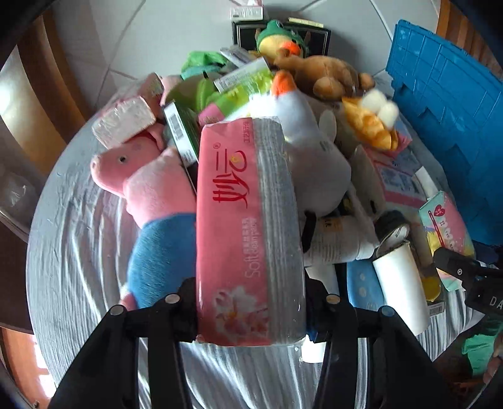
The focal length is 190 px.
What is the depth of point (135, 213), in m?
0.162
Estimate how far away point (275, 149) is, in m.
0.095
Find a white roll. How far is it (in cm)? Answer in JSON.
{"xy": [399, 283], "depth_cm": 13.7}
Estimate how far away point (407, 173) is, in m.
0.178
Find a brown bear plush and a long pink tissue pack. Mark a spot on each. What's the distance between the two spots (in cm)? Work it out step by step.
Brown bear plush: at (324, 75), depth ~ 21.2 cm
Long pink tissue pack: at (245, 226), depth ~ 8.1 cm
Difference in the image plane ~ 22.6 cm
Depth difference = 21.2 - 8.1 = 13.1 cm
Distance = sqrt(difference in the image plane**2 + depth difference**2) = sqrt(22.6**2 + 13.1**2) = 26.1 cm
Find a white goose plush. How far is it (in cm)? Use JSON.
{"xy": [311, 157], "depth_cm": 13.3}
